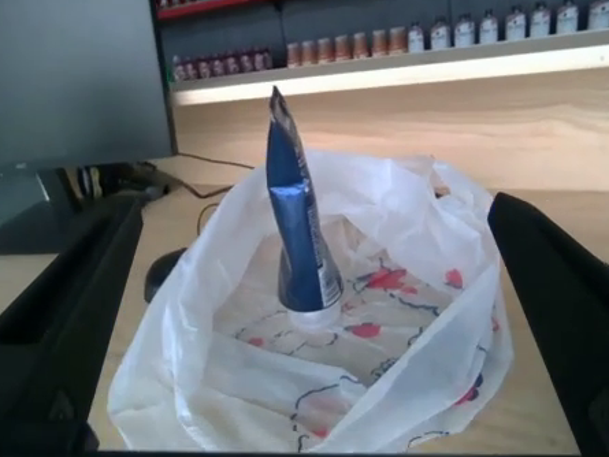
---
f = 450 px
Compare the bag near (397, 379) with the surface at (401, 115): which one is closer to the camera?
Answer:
The bag near (397, 379).
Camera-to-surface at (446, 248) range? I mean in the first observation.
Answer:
Approx. 15.8 inches.
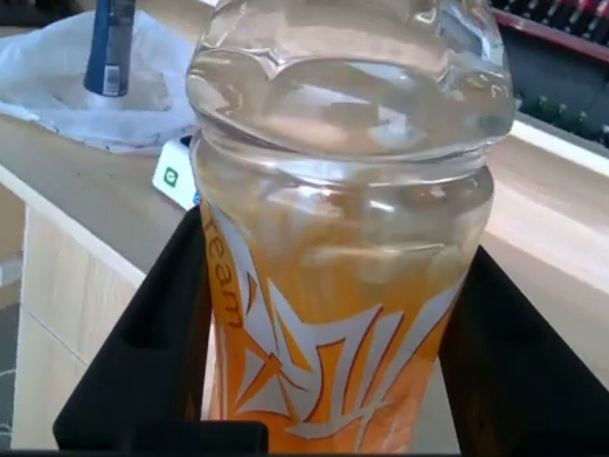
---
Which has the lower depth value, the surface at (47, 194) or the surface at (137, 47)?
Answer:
The surface at (47, 194).
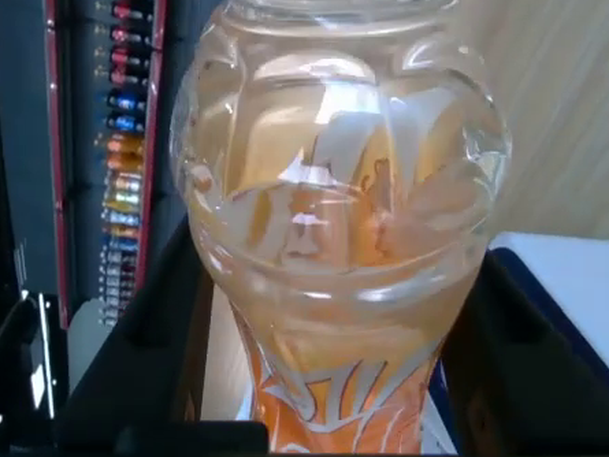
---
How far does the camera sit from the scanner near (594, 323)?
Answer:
Approx. 6.0 inches.
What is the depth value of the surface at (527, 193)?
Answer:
Approx. 10.0 inches.
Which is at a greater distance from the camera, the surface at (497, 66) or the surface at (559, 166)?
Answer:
The surface at (497, 66).
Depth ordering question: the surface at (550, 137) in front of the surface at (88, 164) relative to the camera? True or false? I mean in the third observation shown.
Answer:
True.
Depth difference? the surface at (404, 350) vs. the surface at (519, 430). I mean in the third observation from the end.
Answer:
Approx. 2.7 inches.
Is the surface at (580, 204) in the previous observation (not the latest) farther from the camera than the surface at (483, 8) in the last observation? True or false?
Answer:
True.
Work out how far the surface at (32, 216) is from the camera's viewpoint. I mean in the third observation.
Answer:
Approx. 74.3 inches.
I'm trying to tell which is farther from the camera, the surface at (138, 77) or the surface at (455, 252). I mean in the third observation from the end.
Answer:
The surface at (138, 77).
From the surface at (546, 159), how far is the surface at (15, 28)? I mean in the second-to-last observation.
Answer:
Approx. 36.0 inches.
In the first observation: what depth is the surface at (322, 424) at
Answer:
Approx. 10.9 inches.
